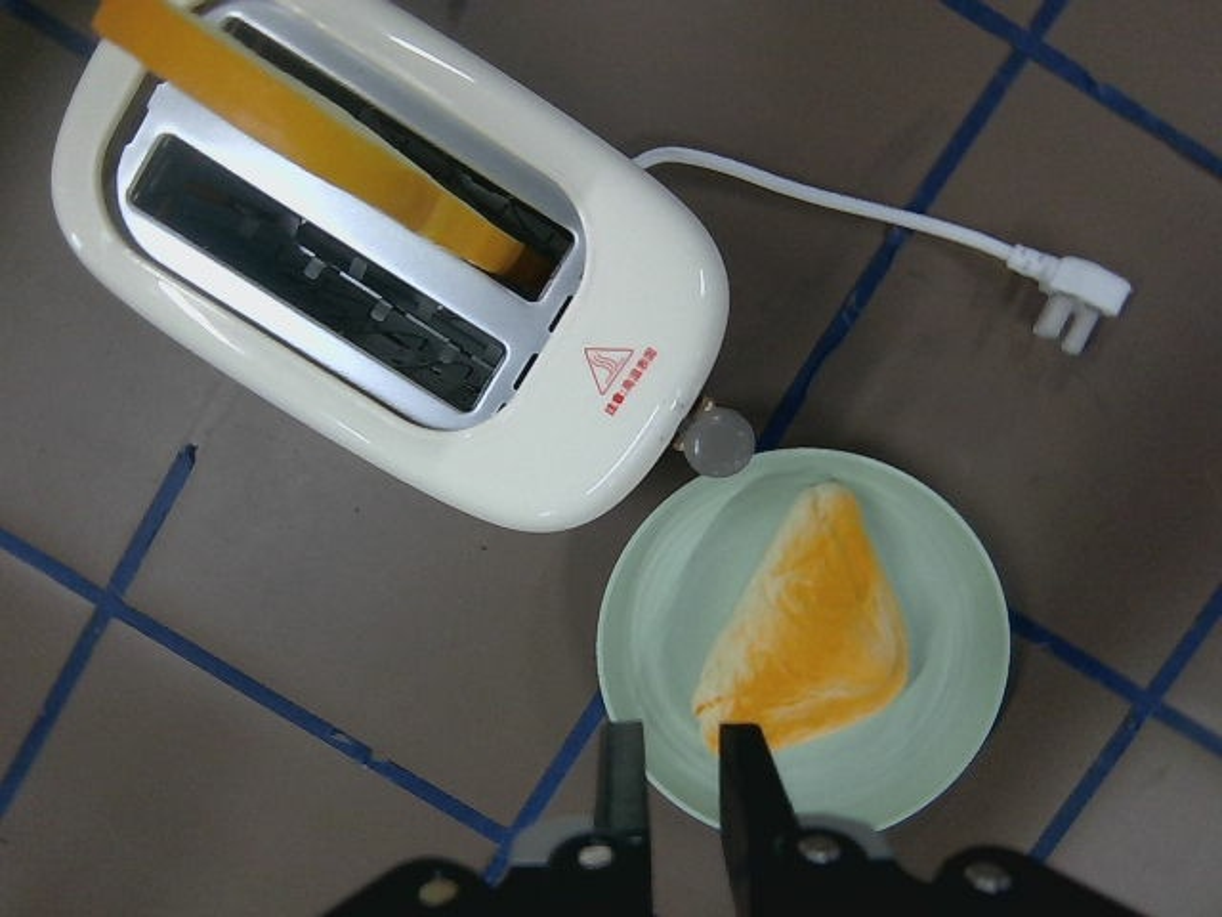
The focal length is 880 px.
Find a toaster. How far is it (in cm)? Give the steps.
Pixel: (520, 396)
Edge pixels: (94, 55), (682, 422)
Apparent span = sqrt((682 - 94)^2 + (422 - 55)^2) = 693 px
Actual span ≈ 22.8 cm
Depth = focal length * actual span / apparent span = 880 * 22.8 / 693 = 29.0 cm
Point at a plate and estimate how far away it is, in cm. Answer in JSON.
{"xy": [684, 568], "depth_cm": 44.6}
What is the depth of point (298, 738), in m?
0.469
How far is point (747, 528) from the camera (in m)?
0.443
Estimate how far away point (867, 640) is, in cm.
40.5
